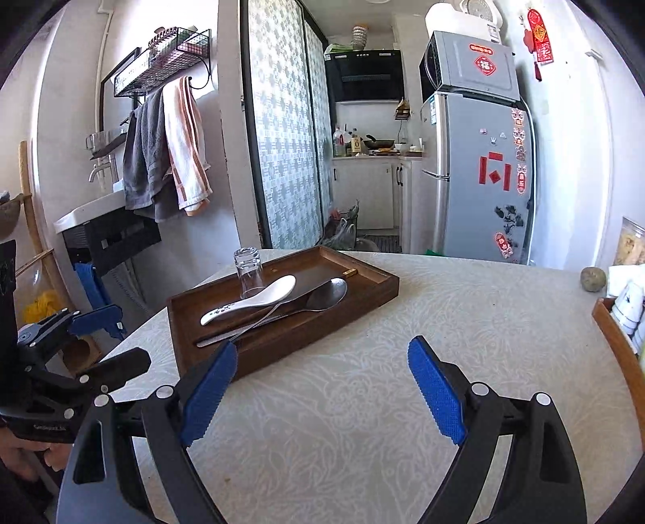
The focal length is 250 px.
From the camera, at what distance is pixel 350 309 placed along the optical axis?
0.279 metres

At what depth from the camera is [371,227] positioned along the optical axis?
2220 millimetres

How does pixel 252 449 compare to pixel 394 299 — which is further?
pixel 394 299

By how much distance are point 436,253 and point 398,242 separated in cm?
121.8

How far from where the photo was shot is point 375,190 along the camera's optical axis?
2050 millimetres

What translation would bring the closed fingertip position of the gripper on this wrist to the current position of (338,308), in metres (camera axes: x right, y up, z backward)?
(0.017, -0.003, -0.138)

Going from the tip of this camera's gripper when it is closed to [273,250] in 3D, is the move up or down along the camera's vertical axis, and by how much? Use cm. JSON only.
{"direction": "up", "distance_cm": 8.2}

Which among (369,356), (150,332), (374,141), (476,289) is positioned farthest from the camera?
(374,141)

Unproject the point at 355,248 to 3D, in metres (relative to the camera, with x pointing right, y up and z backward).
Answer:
(0.272, 0.191, -1.968)

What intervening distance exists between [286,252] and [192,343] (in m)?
0.294

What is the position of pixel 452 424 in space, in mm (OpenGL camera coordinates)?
(44, -51, -63)

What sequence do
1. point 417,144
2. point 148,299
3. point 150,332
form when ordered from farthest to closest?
point 417,144
point 148,299
point 150,332

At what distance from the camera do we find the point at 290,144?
121.1cm

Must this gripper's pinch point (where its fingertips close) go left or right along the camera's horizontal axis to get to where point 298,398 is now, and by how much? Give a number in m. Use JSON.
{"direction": "left", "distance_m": 0.021}

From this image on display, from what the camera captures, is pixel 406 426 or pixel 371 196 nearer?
pixel 406 426

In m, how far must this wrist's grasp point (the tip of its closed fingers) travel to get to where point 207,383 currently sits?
0.066

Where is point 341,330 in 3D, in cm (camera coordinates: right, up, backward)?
(2.2, -6.6, -27.4)

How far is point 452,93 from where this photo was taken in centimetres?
58.5

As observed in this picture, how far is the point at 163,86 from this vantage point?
0.436 metres

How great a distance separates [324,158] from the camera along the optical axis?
1.888m

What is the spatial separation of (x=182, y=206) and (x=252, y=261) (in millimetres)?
452

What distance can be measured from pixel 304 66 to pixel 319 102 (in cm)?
48.6

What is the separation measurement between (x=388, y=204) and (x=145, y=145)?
6.354ft

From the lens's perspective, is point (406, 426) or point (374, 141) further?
point (374, 141)

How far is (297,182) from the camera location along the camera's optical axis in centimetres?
135.4

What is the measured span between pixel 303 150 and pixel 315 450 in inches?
61.06

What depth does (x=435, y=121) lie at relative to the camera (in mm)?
662
